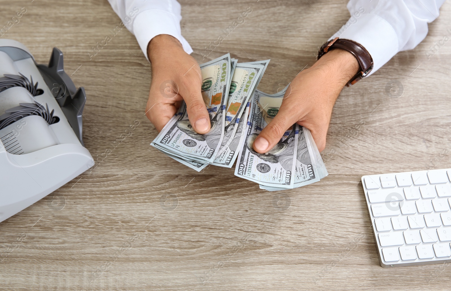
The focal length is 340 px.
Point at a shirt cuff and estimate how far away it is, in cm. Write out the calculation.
Pixel: (371, 37)
Opposite edges: (348, 21), (396, 53)
Size in the image = sqrt((396 - 348)^2 + (53 - 21)^2) = 58 px
Real size: about 7.1 cm
Distance from the camera = focal length * real size / size in the image = 340 * 7.1 / 58 = 41.6 cm
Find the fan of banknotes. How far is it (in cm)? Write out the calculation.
Pixel: (241, 130)
Opposite edges: (183, 103), (324, 176)
Size in the image = sqrt((324 - 183)^2 + (176 - 103)^2) = 159 px
Real size: about 17.7 cm
Distance from the camera = focal length * real size / size in the image = 340 * 17.7 / 159 = 37.8 cm
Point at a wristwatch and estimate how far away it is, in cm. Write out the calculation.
Pixel: (355, 52)
Opposite edges: (329, 40), (371, 70)
Size in the image = sqrt((371 - 329)^2 + (70 - 40)^2) = 52 px
Real size: about 6.2 cm
Distance from the camera = focal length * real size / size in the image = 340 * 6.2 / 52 = 40.5 cm
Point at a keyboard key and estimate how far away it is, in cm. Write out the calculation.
Pixel: (384, 195)
Opposite edges: (368, 196), (402, 195)
Size in the image = sqrt((402 - 368)^2 + (196 - 195)^2) = 34 px
Real size: about 3.6 cm
Distance from the camera = focal length * real size / size in the image = 340 * 3.6 / 34 = 36.0 cm
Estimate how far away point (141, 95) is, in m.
0.438
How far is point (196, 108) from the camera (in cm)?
37.2
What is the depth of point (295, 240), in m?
0.346
